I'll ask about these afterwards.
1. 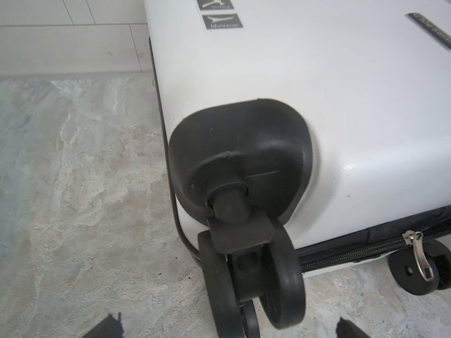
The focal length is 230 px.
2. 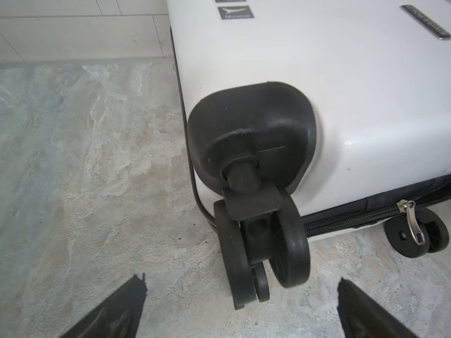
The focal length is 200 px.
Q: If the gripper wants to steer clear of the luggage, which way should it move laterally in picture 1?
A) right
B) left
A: B
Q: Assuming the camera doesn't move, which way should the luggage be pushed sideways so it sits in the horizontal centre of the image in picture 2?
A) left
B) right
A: A
